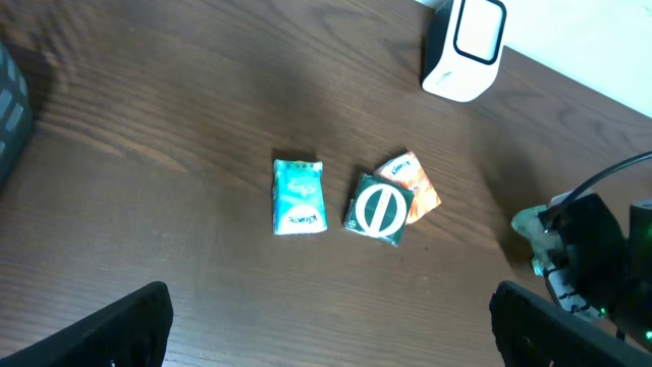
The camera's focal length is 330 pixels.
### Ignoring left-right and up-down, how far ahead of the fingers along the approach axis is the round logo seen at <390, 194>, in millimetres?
248 millimetres

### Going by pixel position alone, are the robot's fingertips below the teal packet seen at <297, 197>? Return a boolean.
true

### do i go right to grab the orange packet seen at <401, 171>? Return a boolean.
true

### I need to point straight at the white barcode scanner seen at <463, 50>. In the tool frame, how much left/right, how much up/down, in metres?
right by 0.169 metres and up by 0.041 metres

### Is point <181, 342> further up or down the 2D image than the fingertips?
down

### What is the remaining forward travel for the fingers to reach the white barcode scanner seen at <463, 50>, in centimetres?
37.7 centimetres

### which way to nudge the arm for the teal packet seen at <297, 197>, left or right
left

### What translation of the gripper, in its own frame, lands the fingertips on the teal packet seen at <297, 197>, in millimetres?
left by 31 millimetres, down by 85 millimetres and forward by 221 millimetres

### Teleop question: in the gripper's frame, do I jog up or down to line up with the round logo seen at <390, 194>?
down

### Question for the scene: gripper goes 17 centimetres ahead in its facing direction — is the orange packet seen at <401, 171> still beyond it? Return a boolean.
true

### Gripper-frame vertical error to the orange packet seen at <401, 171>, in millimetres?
down by 86 millimetres

